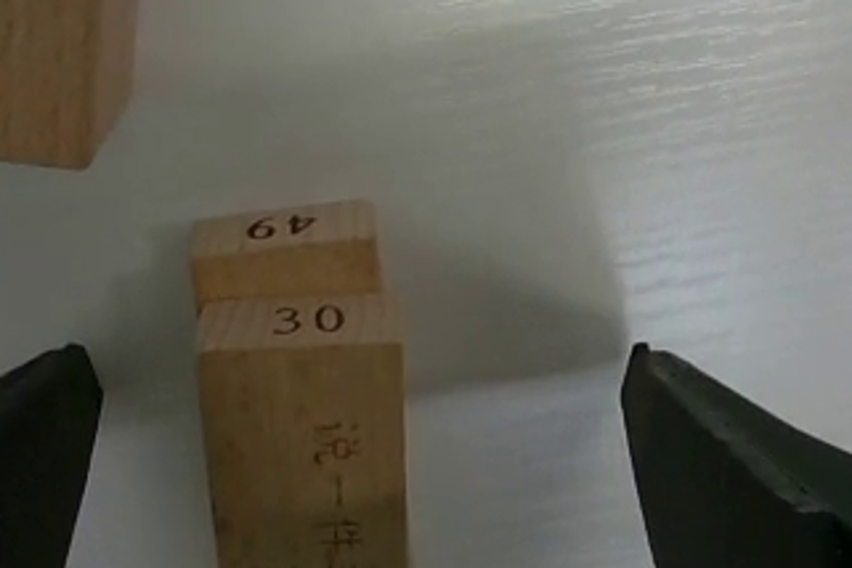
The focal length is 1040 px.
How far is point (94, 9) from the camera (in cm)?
10.6
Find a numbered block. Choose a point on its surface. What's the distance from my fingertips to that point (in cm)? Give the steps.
Where the fingertips would meet: at (352, 370), depth ≈ 14.9 cm
Numbered block: at (303, 399), depth ≈ 12.4 cm
Ahead = object depth − fingertip depth = 12.4 − 14.9 = -2.5 cm
Right of the fingertips ≈ -0.5 cm
Down from the fingertips ≈ 0.1 cm
Straight-line distance = √(ahead² + right² + down²) = √((-2.5)² + (-0.5)² + 0.1²) = 2.6 cm
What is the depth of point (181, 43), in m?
0.14
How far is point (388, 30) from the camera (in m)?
0.14
